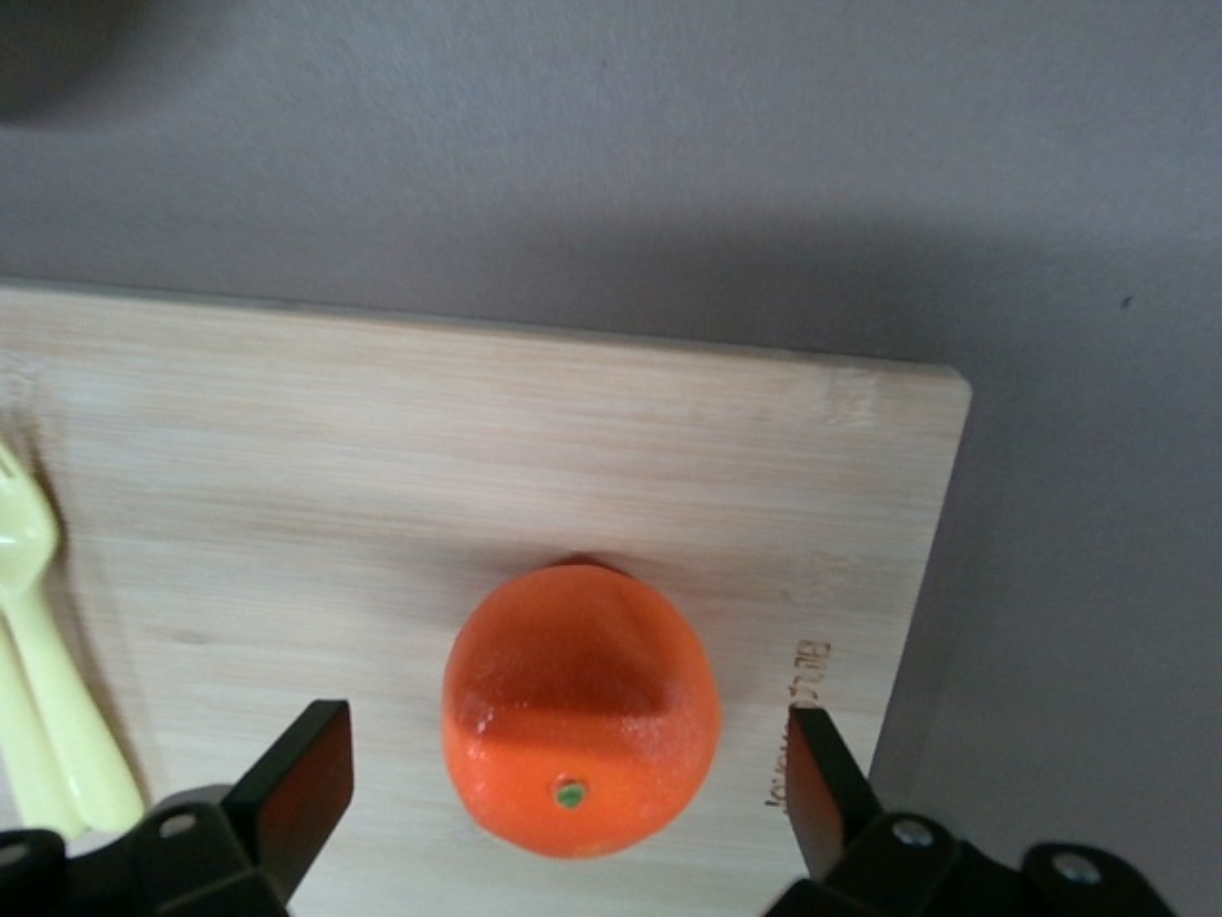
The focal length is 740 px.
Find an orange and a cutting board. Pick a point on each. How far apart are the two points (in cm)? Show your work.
Orange: at (579, 692), depth ≈ 17.4 cm
Cutting board: at (294, 491), depth ≈ 21.5 cm
Offset in the image plane ≈ 9.7 cm
Depth offset = 21.5 - 17.4 = 4.1 cm
Straight-line distance = sqrt(offset in the image plane^2 + depth offset^2) = sqrt(9.7^2 + 4.1^2) = 10.5 cm
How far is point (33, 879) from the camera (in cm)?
9.3
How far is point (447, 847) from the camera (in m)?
0.265
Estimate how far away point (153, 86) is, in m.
0.189
